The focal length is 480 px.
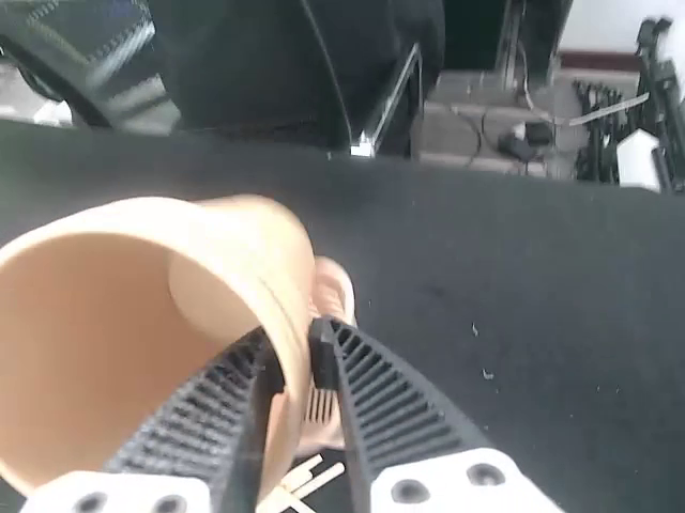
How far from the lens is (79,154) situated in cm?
50.2

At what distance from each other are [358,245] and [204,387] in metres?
0.306

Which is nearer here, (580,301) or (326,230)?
(580,301)

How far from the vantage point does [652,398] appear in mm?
316

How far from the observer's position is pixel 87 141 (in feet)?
1.675

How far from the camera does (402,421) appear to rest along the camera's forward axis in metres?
0.092

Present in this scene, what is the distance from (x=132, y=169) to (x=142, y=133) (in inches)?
1.96

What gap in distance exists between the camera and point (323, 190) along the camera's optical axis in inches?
17.25

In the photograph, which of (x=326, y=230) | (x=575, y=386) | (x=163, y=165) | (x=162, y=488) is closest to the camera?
(x=162, y=488)

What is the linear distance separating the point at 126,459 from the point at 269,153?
41.1 centimetres

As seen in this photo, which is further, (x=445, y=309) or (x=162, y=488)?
(x=445, y=309)

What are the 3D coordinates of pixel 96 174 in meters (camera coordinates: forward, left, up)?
(0.483, 0.237, 0.074)

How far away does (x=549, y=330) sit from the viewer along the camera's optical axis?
0.346 m

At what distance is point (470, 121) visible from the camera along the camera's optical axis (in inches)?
47.47

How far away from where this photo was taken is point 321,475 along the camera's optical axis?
12.31 inches

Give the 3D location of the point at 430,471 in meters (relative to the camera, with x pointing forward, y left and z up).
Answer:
(0.077, -0.015, -0.035)

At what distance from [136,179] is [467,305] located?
1.085ft

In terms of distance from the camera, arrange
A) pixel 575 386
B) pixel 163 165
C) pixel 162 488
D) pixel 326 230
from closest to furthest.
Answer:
1. pixel 162 488
2. pixel 575 386
3. pixel 326 230
4. pixel 163 165

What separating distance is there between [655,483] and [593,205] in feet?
0.681

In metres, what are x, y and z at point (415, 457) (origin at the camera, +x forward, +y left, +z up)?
(0.083, -0.014, -0.036)

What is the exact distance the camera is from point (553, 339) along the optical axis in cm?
34.3

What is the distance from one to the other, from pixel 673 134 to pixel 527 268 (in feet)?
2.258

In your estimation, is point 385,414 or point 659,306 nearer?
point 385,414
